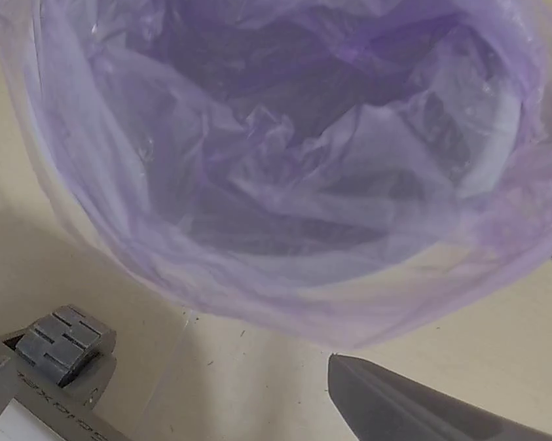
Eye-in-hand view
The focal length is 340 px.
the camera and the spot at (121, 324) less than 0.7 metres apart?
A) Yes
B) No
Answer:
A) Yes
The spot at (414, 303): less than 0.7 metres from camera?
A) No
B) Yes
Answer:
B) Yes
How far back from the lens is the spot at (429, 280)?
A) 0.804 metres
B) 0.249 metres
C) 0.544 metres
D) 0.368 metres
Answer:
D) 0.368 metres
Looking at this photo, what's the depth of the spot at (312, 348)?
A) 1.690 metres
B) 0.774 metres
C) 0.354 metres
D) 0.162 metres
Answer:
C) 0.354 metres
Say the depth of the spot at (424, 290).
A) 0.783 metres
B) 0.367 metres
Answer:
B) 0.367 metres
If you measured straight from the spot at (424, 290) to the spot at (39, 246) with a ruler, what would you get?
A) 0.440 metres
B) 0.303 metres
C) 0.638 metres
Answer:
A) 0.440 metres
